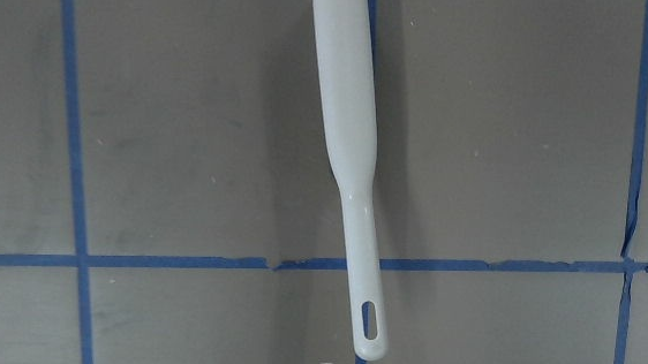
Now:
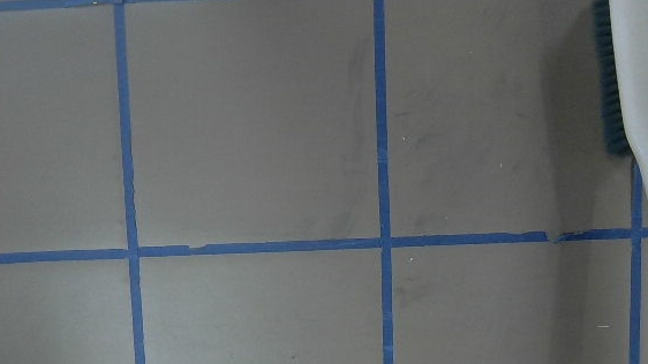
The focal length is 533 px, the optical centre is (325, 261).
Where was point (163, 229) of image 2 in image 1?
out of view
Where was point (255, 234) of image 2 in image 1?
out of view
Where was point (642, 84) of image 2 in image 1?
[344, 102]
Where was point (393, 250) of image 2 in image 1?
[91, 270]
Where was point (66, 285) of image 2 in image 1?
out of view
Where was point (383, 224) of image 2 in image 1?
[78, 239]
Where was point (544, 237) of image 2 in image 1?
[262, 264]
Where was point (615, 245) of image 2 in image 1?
[339, 276]
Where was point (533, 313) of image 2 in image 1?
[250, 346]
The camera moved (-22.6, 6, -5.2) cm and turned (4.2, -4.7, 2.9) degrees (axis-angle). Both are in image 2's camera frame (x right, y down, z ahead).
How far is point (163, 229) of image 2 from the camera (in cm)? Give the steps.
Match in image 1: out of view, so can't triangulate
Depth by eye ~ 51.8 cm
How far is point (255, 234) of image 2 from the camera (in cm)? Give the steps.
Match in image 1: out of view, so can't triangulate
Depth by eye ~ 51.7 cm
